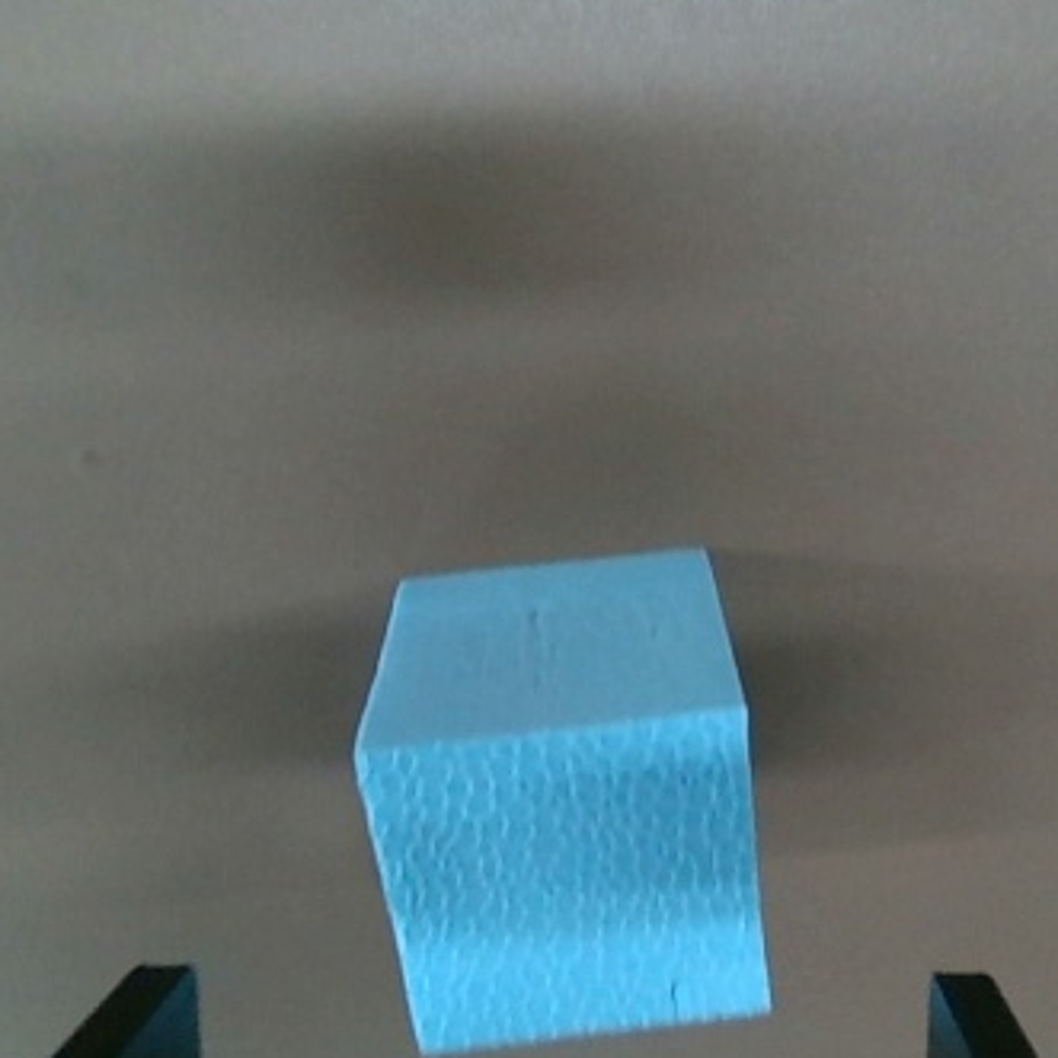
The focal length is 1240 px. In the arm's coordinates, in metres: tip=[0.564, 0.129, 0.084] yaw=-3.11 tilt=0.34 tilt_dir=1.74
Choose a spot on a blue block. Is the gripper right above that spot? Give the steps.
Blue block: pixel (554, 736)
Spot straight below the gripper: (568, 846)
Gap right in the picture ≈ -0.001 m
Gap up in the picture ≈ 0.019 m
Picture right, in the arm's axes = (cos(yaw), sin(yaw)) = (cos(-3.11), sin(-3.11)) = (-1.000, -0.032)
Picture up, in the arm's axes = (-sin(yaw), cos(yaw)) = (0.032, -1.000)
Move = gap right * picture right + gap up * picture up = -0.001 * (-1.000, -0.032) + 0.019 * (0.032, -1.000) = (0.002, -0.019) m
Goal = tip + move = (0.564, 0.129) + (0.002, -0.019) = (0.566, 0.110) m
Distance to move = sqrt(0.002^2 + (-0.019)^2) = 0.019 m
Lined up (within 0.02 m)? 0.019 < 0.02, so yes
